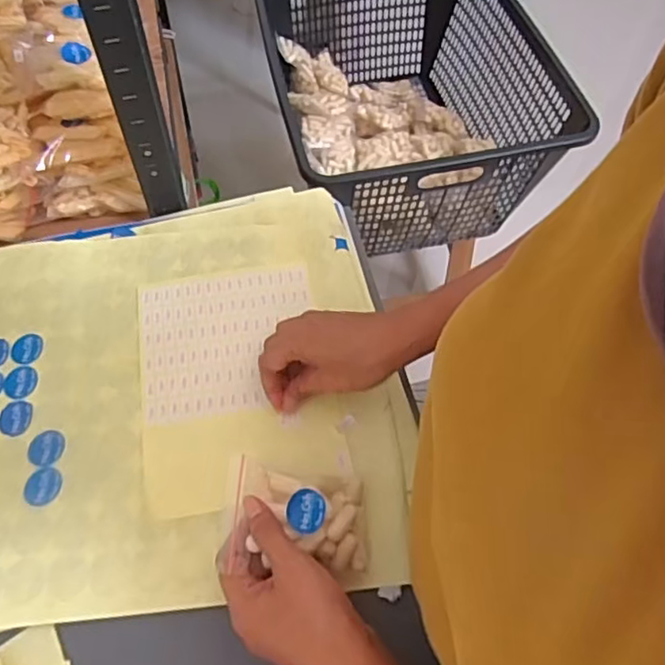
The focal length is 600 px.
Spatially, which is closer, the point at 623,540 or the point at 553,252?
the point at 623,540

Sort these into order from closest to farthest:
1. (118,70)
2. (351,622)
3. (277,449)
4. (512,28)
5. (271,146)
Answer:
(351,622) → (118,70) → (277,449) → (512,28) → (271,146)

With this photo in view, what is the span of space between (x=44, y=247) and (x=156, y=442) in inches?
9.05

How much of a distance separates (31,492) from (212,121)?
1.424 m

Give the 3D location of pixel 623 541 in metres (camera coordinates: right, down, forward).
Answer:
(0.097, 0.066, 0.234)

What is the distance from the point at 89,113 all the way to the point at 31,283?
17.6cm

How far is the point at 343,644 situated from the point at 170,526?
0.162 metres

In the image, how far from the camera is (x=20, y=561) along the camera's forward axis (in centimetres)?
47.0

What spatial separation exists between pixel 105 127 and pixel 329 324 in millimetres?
312

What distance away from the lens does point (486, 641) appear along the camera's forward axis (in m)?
0.273

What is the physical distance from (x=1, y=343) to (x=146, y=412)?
0.151 metres

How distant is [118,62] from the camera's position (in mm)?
437

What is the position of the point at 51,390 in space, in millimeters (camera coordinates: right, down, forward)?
(-243, 45, 522)

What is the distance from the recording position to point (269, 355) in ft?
1.629

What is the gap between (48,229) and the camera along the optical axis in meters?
0.619

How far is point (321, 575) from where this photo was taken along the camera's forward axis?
1.375ft

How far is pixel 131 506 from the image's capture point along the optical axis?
493 millimetres

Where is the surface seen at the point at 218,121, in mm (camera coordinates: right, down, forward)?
(-347, -637, 1698)

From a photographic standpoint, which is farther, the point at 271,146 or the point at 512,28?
the point at 271,146

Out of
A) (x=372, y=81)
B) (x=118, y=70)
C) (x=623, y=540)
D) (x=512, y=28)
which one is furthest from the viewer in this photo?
(x=372, y=81)

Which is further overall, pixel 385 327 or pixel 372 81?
pixel 372 81

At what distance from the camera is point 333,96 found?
1.058 metres

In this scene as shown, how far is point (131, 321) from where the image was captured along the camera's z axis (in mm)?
545
